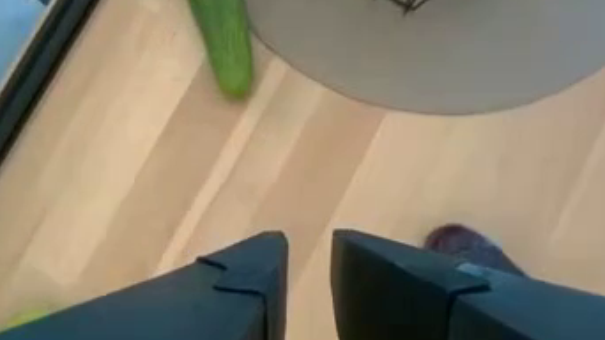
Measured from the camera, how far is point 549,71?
1.441 feet

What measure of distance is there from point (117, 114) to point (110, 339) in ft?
1.337

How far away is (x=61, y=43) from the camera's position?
43.6 cm

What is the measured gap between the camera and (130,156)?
16.76 inches

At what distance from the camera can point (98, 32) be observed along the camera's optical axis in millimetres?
444

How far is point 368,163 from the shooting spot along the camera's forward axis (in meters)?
0.426

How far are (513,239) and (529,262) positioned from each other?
0.019 metres

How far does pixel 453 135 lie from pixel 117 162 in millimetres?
251

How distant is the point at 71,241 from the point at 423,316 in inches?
15.36

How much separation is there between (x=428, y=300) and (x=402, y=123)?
0.369m

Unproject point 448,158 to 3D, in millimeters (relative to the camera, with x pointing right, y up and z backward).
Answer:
(105, 8, -427)

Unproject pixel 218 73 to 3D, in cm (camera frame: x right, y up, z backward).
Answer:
(-6.2, 7.1, -41.7)

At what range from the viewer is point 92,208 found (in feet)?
1.371

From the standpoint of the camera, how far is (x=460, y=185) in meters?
0.424

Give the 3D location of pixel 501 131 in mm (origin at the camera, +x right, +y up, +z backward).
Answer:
(144, 28, -431)

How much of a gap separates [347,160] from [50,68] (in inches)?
9.54

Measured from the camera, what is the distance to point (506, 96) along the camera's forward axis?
436mm

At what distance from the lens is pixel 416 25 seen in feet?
1.464
